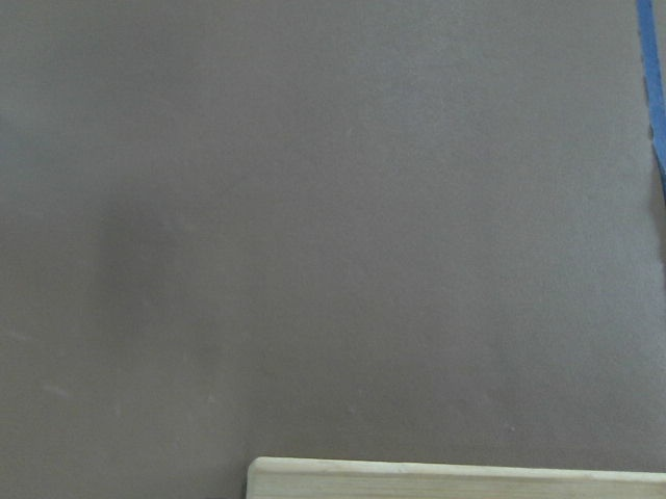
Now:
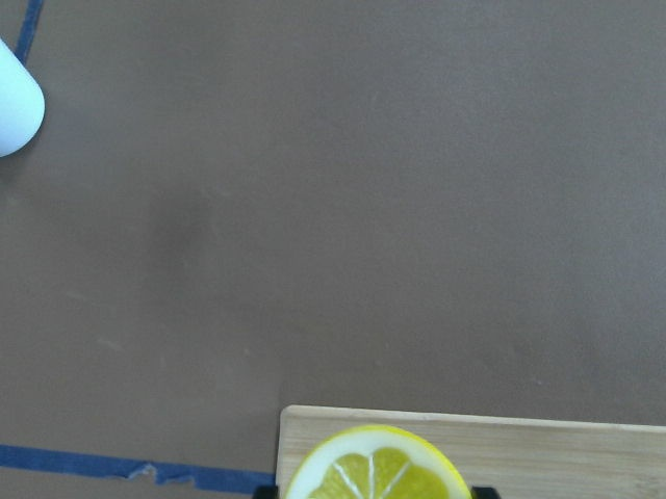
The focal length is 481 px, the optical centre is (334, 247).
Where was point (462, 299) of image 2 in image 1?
[436, 343]
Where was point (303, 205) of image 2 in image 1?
[274, 241]
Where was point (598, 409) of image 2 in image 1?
[569, 455]
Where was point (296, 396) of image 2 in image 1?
[263, 447]
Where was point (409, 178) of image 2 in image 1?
[384, 216]
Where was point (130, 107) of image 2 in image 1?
[87, 129]
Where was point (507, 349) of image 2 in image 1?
[481, 395]
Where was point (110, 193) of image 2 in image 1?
[62, 222]
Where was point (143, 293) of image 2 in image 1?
[96, 334]
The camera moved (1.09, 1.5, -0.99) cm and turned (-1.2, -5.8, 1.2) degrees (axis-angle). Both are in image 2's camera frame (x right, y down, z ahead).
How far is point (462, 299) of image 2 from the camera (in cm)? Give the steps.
Same point in image 1: (436, 343)
Lens distortion: small
With the camera's turn undone = (436, 343) rotated by (1.2, 5.8, -1.2) degrees = (490, 332)
Disparity in y = 332 − 299 = 33 px
Pixels from centre = 332 − 247 = 85 px
Depth = (focal length × move down − pixels from centre × move ahead) ÷ disparity = (481 × 1.5 − 85 × (-0.99)) ÷ 33 = (721.5 − (-84.15)) ÷ 33 = 805.65 ÷ 33 = 24.4 cm
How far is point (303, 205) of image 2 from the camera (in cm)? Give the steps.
Same point in image 1: (274, 241)
Lens distortion: small
With the camera's turn undone = (274, 241) rotated by (1.2, 5.8, -1.2) degrees = (323, 232)
Disparity in y = 232 − 205 = 27 px
Pixels from centre = 232 − 247 = -15 px
Depth = (focal length × move down − pixels from centre × move ahead) ÷ disparity = (481 × 1.5 − (-15) × (-0.99)) ÷ 27 = (721.5 − 14.85) ÷ 27 = 706.65 ÷ 27 = 26.2 cm
